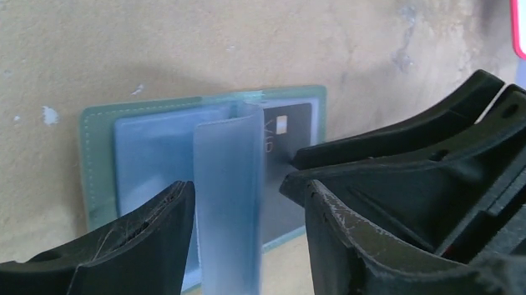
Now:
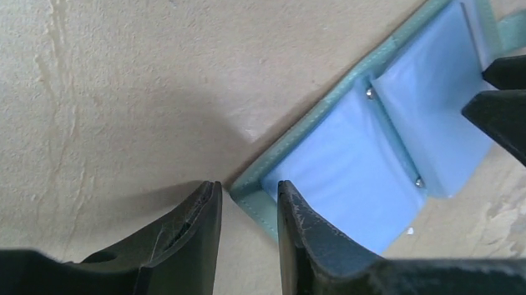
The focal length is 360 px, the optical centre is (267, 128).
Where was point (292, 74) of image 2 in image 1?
[49, 219]
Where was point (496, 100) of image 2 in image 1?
moved
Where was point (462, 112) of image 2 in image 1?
moved
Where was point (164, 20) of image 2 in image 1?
out of view
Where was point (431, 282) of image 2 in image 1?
on the gripper
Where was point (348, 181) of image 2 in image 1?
hidden
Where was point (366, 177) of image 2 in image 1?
hidden
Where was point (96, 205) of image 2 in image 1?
out of view
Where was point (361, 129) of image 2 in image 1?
hidden
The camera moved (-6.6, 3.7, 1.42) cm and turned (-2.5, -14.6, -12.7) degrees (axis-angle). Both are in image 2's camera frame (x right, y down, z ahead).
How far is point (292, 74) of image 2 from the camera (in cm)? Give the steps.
Match in image 1: (49, 219)
Lens distortion: small
Corrected for the turn = (49, 219) rotated by (2.5, 14.6, 12.7) degrees = (149, 159)
Disparity in x = 149 - 292 = -143 px
Pixels from centre = 149 - 267 = -118 px
Depth = (focal length * move right - pixels from centre * move ahead) / disparity = (360 * (-6.6) - (-118) * 1.42) / (-143) = (-2376 - (-167.56)) / (-143) = -2208.44 / (-143) = 15.4 cm
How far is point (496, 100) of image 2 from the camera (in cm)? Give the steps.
Match in image 1: it moved, so can't triangulate
Estimated depth ≈ 14.5 cm
